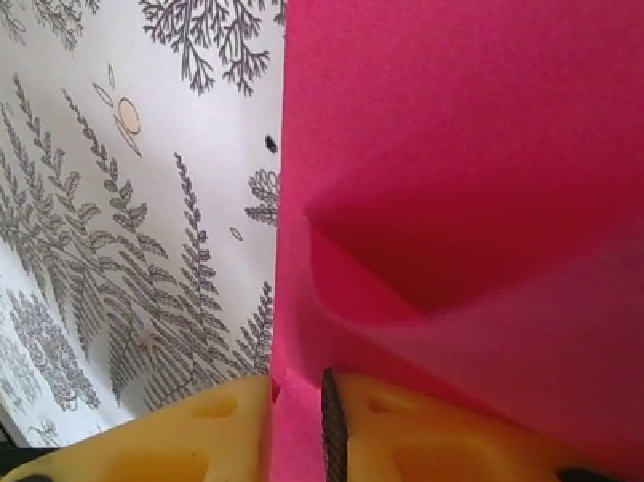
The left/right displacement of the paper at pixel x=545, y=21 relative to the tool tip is 0.8 in right.
